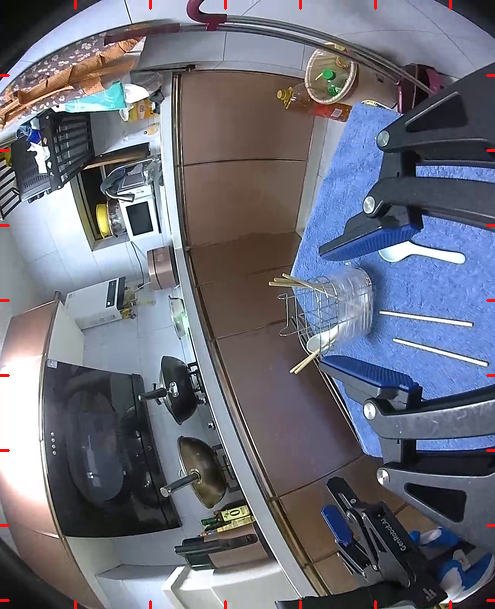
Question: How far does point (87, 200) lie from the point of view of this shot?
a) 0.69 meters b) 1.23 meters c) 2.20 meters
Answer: b) 1.23 meters

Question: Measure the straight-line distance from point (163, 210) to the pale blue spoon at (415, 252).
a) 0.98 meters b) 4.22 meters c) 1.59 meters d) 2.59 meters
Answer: c) 1.59 meters

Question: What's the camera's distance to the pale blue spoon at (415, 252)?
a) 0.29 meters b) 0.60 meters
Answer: a) 0.29 meters

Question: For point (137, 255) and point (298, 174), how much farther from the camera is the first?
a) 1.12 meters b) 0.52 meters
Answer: b) 0.52 meters

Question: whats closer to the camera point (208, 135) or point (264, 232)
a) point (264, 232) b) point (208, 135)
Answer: b) point (208, 135)

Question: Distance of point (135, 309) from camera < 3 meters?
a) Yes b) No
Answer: a) Yes

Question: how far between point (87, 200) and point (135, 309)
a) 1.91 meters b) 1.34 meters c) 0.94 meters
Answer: c) 0.94 meters

